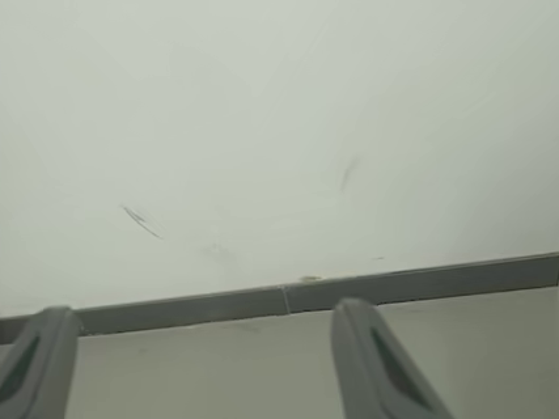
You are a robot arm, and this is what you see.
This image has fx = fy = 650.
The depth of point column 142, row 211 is 832 mm.
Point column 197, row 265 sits 864 mm from the camera.
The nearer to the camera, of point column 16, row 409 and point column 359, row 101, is point column 16, row 409.
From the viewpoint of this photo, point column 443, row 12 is 704 mm away.
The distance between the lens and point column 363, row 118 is 758 mm.
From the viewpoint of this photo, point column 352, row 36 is 719 mm away.
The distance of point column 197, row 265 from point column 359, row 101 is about 284 mm.
